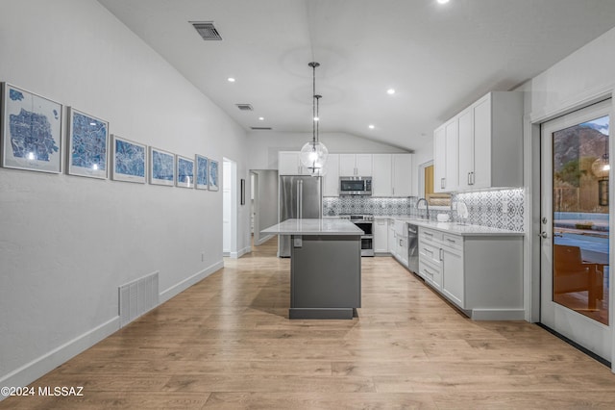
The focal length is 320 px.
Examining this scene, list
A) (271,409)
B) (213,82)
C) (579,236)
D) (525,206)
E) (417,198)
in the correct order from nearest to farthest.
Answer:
(271,409) < (579,236) < (525,206) < (213,82) < (417,198)

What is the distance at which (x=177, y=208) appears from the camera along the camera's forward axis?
417 centimetres

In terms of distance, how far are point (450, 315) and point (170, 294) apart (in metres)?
3.25

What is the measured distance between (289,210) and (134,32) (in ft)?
14.4

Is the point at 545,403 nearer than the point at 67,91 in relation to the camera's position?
Yes

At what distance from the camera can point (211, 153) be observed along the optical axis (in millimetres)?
5316

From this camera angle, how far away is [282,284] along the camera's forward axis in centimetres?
475

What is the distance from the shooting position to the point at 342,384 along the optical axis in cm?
212

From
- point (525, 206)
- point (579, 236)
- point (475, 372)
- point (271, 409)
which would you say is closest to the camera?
point (271, 409)

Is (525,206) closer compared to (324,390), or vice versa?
(324,390)

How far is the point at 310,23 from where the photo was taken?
2904 millimetres

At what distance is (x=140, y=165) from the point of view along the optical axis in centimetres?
337

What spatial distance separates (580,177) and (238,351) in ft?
10.5

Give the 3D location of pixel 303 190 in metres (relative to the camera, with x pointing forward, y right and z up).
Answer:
(6.96, -0.09, 0.32)

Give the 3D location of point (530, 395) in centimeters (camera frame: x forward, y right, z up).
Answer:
(201, 138, -117)

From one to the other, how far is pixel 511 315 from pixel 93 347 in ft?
12.7

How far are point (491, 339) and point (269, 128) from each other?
5705mm

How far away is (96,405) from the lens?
6.21ft

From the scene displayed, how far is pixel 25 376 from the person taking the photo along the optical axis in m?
2.07

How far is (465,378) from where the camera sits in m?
2.19

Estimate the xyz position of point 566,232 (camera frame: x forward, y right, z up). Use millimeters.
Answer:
(2908, 2322, -246)

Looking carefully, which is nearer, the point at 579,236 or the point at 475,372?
the point at 475,372

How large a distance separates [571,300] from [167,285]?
4.17 metres
